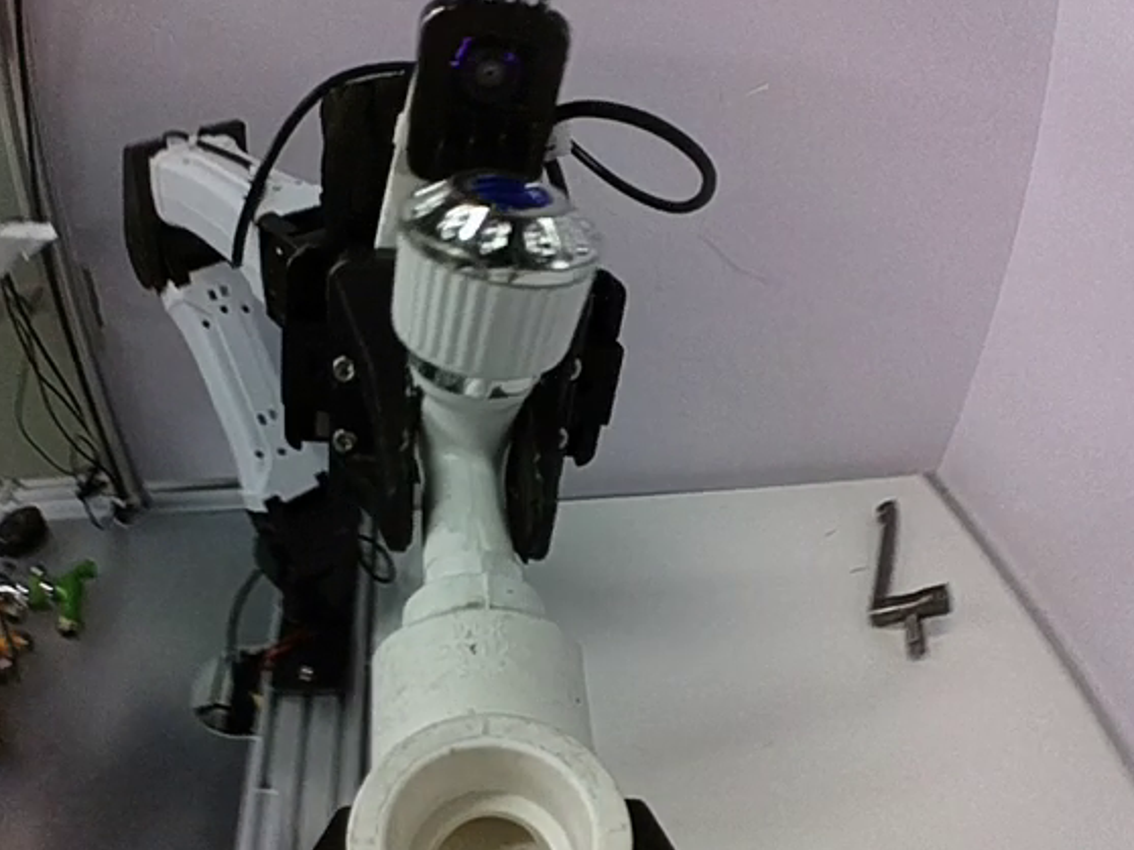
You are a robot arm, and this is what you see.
Looking at the picture, what's the actual width of the ribbed round knob at (496, 263), in inches? Answer: The ribbed round knob at (496, 263): about 1.4in.
If you measured straight from the white tubular fitting at (488, 846) to the ribbed round knob at (496, 263) with a ruler, what would you get, in inches? Answer: It comes to 3.5in.
How far does the white tubular fitting at (488, 846) lie from the point of view of this shot, in inches? Answer: It's 3.2in away.
Depth of the ribbed round knob at (496, 263) from the viewer, in inches? Answer: Roughly 4.5in from the viewpoint.
